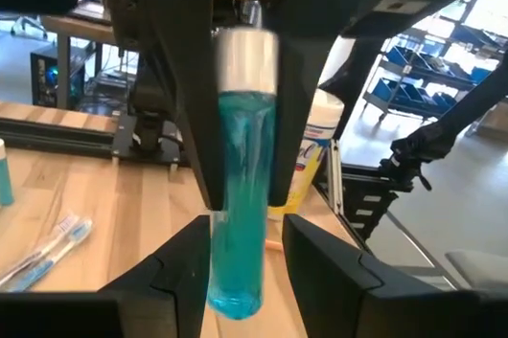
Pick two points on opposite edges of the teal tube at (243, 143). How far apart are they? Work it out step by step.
Physical size ≈ 9.3 cm
Edges: (238, 319), (247, 27)
Apparent size = √((247 − 238)² + (319 − 27)²) = 292 px
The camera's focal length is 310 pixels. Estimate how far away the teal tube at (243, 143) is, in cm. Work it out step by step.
Depth = focal length × physical size / apparent size = 310 × 9.3 / 292 = 9.9 cm
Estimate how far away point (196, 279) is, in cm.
7.6
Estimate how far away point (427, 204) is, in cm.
269.9
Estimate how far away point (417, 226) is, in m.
2.34
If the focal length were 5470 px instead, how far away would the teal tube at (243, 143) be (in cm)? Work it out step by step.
Depth = focal length × physical size / apparent size = 5470 × 9.3 / 292 = 174.2 cm
